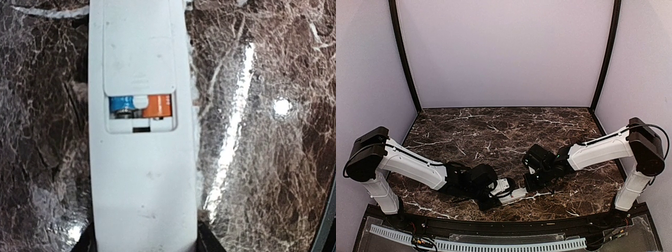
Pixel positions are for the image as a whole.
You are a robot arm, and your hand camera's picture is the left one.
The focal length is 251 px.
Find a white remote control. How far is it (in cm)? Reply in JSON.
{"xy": [144, 202], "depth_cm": 7.7}
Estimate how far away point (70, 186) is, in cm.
9.9
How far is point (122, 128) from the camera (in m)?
0.080
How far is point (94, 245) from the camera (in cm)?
7.9
